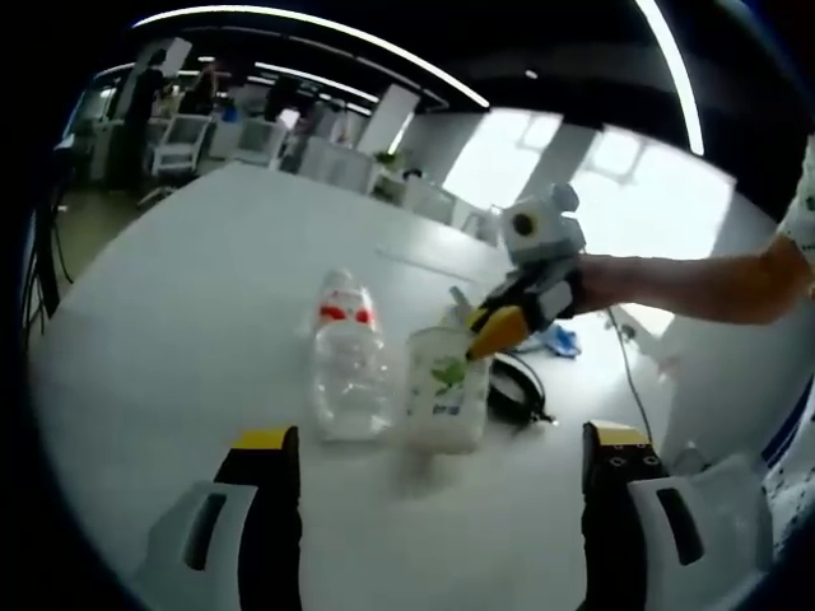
(1) gripper aperture needed for the white paper cup at 446,391? [millimetres] No need to be exact. Digits only.
Solution: 59
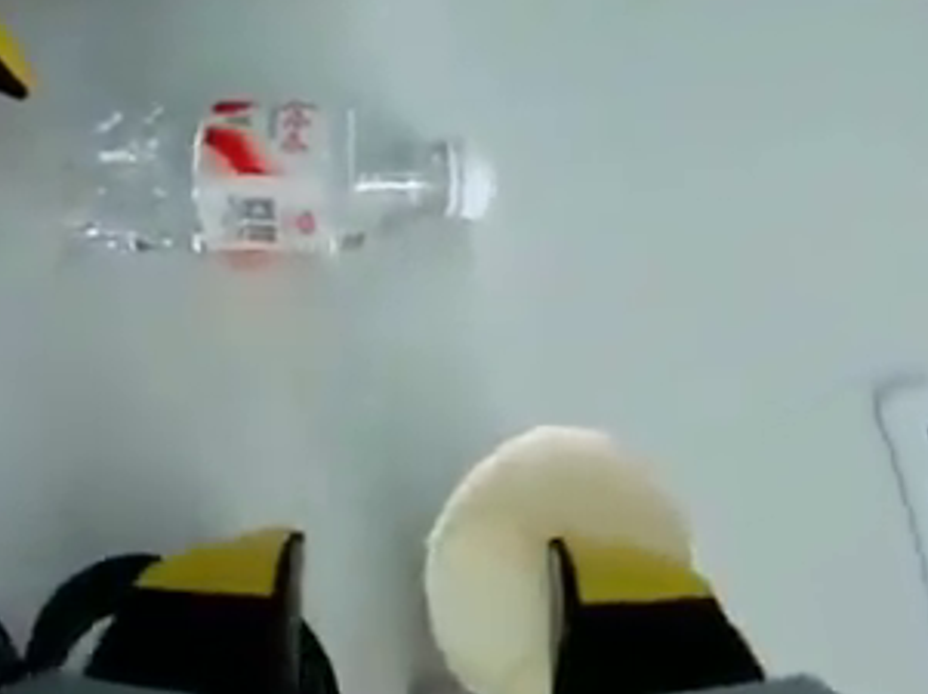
(2) gripper aperture needed for the bottle at 242,177? [millimetres] No need to be exact. Digits only.
Solution: 58
